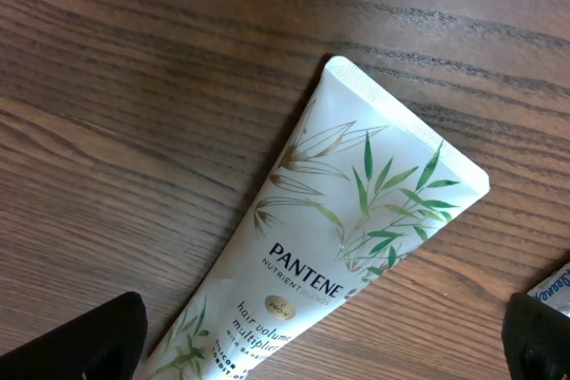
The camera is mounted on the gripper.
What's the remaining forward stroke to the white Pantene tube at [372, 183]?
Approx. 1.7 in.
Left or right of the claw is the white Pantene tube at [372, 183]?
Right.
